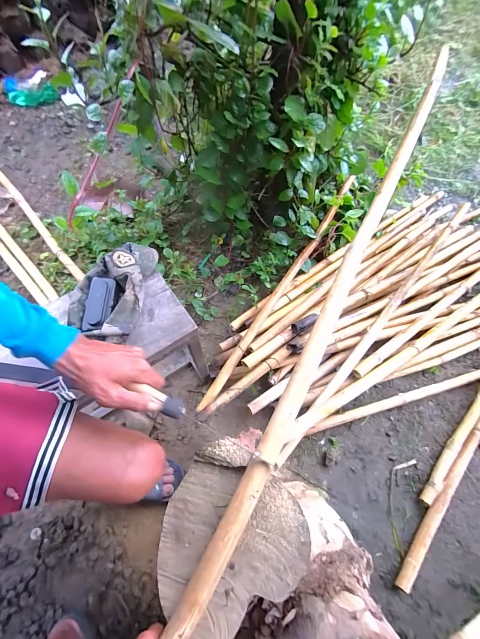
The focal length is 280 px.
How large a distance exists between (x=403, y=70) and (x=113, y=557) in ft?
7.940

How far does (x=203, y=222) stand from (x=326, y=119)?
53.2cm

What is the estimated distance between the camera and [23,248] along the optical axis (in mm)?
1144

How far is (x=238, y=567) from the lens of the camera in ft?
1.204

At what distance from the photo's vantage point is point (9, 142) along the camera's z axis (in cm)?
146.8

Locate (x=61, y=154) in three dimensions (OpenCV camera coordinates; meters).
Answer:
(-0.895, -0.826, 1.435)

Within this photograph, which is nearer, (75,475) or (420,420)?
(75,475)

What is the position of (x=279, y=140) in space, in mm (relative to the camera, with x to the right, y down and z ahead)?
(98, -448, 724)

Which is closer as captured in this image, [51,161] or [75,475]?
[75,475]

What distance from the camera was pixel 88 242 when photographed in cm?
107.0

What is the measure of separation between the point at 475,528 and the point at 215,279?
104.8 centimetres

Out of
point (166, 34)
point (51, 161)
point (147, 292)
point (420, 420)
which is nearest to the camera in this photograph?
point (147, 292)

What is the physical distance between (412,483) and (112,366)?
2.845 feet

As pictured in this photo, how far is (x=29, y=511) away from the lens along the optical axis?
0.723m

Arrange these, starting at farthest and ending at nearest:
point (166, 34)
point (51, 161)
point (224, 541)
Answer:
point (51, 161) > point (166, 34) > point (224, 541)

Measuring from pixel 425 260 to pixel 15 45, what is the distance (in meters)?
2.410

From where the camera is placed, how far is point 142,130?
75.6cm

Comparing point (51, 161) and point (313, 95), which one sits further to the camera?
point (51, 161)

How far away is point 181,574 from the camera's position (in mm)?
370

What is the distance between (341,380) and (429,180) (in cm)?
107.8

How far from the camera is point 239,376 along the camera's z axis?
843 mm

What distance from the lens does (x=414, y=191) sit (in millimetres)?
1277

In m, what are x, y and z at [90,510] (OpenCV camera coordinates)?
(-0.393, 0.503, 0.731)
